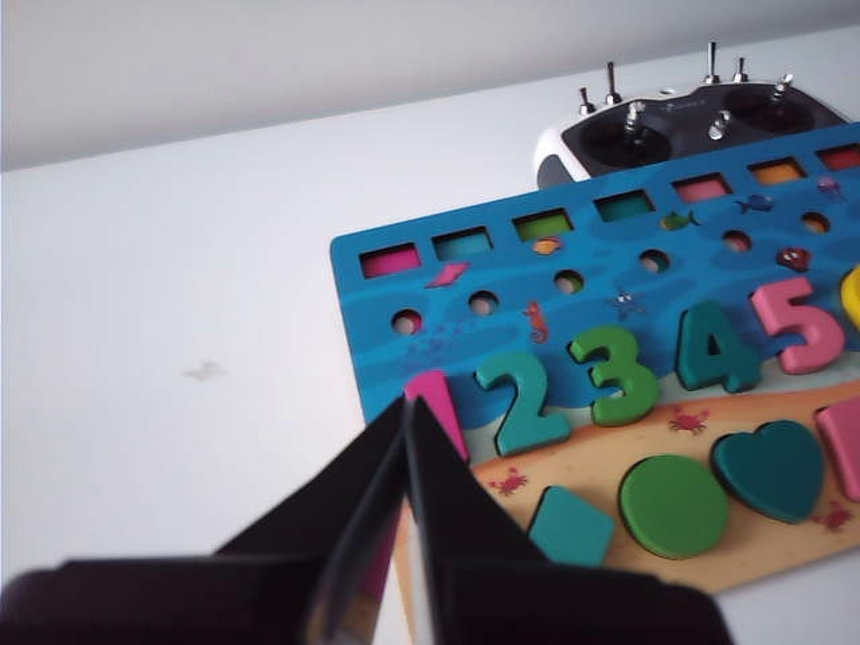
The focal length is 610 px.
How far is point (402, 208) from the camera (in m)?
0.45
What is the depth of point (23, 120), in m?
0.50
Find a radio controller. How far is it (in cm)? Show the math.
Position in the image: (685, 128)
Endpoints: (543, 133), (790, 80)
Apparent size = √((790 − 543)² + (133 − 80)²) = 253 px
Actual size ≈ 16.0 cm
Depth = focal length × actual size ÷ apparent size = 610 × 16.0 ÷ 253 = 38.6 cm
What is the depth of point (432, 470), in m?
0.09
